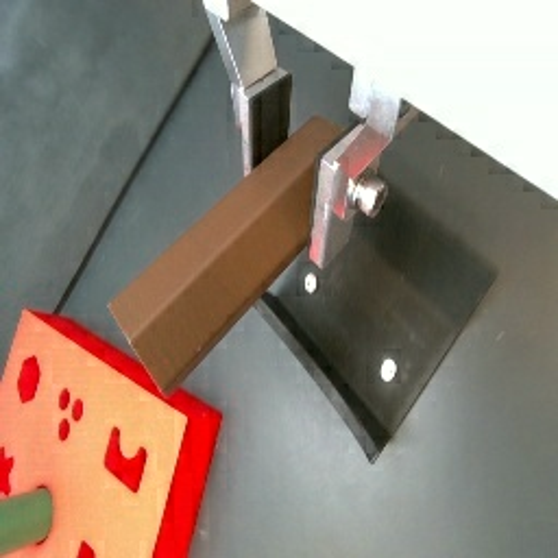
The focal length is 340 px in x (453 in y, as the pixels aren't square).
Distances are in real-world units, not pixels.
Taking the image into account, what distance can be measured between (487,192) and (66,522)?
15.00 inches

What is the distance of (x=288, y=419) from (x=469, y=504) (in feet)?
0.42

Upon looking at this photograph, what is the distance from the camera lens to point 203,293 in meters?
0.12

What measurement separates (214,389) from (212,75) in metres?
0.24

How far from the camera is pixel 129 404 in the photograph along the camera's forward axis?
0.900 feet

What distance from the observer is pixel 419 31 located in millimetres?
66

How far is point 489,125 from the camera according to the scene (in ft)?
0.21

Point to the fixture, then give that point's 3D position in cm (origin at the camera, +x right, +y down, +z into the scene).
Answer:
(389, 332), at (8.3, 2.7, 24.4)

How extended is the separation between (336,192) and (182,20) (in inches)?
12.61

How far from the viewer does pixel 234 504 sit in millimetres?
278

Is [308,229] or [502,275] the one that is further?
[502,275]

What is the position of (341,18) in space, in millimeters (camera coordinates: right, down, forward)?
(16, -46, 79)

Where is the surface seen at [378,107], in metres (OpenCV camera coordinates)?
(0.033, -0.041, 0.107)

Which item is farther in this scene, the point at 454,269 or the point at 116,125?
the point at 116,125

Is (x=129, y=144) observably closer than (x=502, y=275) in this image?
No

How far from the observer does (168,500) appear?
9.85 inches

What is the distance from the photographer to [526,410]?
0.689ft

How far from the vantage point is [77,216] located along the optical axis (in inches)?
14.87
